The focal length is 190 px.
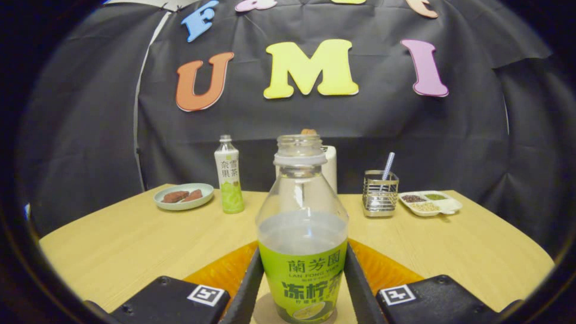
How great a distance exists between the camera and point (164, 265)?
8.43 inches

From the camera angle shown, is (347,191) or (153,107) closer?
(347,191)

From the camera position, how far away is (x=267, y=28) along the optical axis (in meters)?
0.637

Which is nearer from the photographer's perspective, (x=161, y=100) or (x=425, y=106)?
(x=425, y=106)

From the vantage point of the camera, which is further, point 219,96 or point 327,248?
point 219,96

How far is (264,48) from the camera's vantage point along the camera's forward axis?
2.136 ft

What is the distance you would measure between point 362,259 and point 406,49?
0.817 metres

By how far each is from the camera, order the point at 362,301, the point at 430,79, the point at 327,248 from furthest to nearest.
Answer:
the point at 430,79 > the point at 327,248 > the point at 362,301

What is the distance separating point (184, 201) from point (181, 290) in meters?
0.507

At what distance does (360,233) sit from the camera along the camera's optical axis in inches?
13.34

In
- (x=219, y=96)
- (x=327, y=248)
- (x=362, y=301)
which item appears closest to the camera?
(x=362, y=301)

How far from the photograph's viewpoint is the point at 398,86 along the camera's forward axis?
0.545 meters

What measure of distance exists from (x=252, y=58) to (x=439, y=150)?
0.821 meters

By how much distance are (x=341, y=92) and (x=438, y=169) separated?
478 mm

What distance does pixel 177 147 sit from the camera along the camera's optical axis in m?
0.760

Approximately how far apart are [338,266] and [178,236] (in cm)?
35.1

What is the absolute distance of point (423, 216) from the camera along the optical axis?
13.78 inches

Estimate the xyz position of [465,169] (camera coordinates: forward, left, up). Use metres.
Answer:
(0.497, -0.675, -0.027)

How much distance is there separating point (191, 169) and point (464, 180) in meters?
1.127

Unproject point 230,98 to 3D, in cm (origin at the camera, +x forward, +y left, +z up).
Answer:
(69.5, 23.1, 28.3)

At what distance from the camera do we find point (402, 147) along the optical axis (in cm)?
57.4

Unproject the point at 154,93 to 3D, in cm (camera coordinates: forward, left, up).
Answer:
(76.5, 71.7, 41.7)

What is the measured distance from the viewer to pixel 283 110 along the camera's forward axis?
0.656 meters
